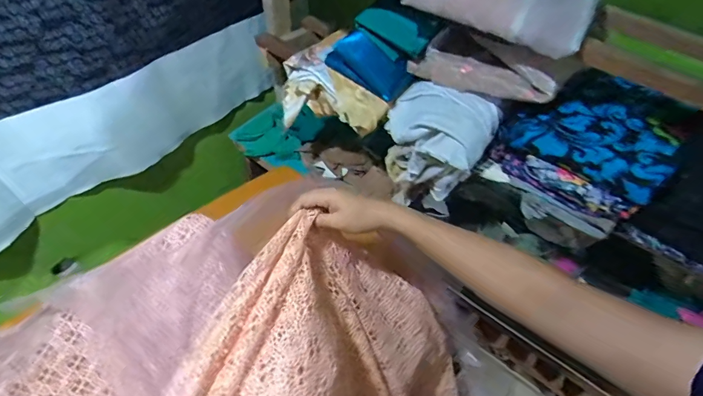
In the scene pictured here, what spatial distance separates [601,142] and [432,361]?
414 millimetres

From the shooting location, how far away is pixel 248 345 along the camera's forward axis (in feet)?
1.217

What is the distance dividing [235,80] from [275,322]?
0.860 metres

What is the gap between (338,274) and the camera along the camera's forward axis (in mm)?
499

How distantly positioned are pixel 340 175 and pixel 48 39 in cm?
63.0

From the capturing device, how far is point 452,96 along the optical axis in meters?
0.660

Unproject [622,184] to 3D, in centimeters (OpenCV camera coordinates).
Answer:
(37.9, -1.9, 54.0)

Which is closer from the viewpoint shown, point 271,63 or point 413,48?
point 413,48

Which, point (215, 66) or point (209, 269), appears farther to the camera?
point (215, 66)

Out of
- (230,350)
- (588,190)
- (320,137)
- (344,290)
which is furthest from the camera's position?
(320,137)

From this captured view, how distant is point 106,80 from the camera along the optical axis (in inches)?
30.91

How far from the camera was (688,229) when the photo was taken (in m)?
0.561

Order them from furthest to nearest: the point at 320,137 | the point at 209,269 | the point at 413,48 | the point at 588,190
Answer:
the point at 320,137 → the point at 413,48 → the point at 588,190 → the point at 209,269

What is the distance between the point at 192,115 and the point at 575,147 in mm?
926

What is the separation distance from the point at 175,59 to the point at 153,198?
0.427 m

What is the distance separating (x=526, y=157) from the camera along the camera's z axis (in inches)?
24.60

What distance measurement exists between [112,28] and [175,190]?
54.2 centimetres

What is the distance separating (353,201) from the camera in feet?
1.498

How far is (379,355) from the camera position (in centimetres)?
53.6

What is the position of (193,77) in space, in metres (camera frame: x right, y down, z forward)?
(-0.417, -0.319, 1.019)

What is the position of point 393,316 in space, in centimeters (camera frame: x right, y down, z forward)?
(6.1, 17.2, 56.0)

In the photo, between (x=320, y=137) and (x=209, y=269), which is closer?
(x=209, y=269)

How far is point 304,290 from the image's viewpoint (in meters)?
0.420
